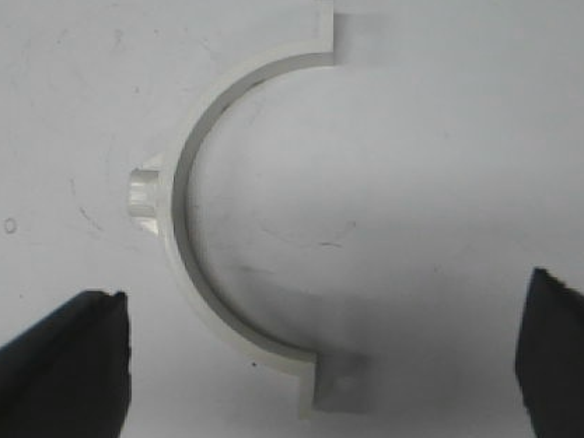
Q1. distance from camera to pixel x=488, y=158? [cm]
A1. 25.9

Q2. Let me know the depth of pixel x=81, y=209. [cm]
A2. 27.0

Q3. Give me the range from the camera to pixel x=7, y=312. [cm]
A3. 27.0

Q4. Report the depth value at pixel x=443, y=150. [cm]
A4. 26.1

Q5. the camera and pixel x=555, y=130 more than 10 cm apart?
A5. Yes.

Q6. How far from the camera would you say pixel x=558, y=9 is? [cm]
A6. 26.0

